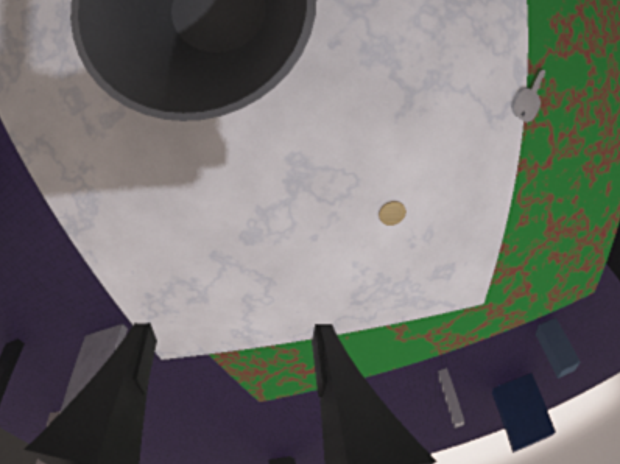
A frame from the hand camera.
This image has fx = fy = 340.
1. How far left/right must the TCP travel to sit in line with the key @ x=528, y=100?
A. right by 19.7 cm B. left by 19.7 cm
A
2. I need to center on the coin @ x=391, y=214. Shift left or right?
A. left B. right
B
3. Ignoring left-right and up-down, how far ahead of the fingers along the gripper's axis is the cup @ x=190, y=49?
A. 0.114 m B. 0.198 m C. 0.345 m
A
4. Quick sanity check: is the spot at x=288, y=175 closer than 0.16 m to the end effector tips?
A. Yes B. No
A
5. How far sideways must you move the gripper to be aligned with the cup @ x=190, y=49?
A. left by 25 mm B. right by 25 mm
A
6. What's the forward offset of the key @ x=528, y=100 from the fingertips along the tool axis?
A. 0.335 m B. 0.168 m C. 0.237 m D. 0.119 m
D
